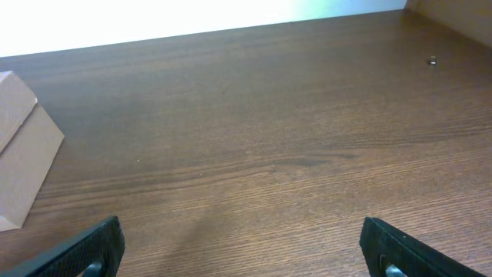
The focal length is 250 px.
how much further forward from the jaw tips to the cardboard container at [31, 135]
~182 mm
how far left or right do the fingers have to go to be in line with the cardboard container at [31, 135]
left: 242 mm
